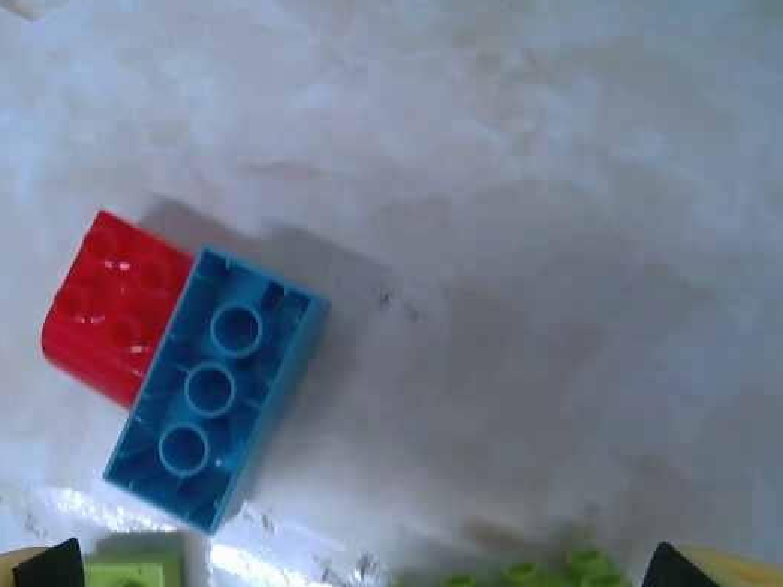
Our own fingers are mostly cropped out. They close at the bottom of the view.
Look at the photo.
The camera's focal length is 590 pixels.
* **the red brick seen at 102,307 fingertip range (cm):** 10
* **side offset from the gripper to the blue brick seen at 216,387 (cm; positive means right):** -4
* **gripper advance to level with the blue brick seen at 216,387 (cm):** 6
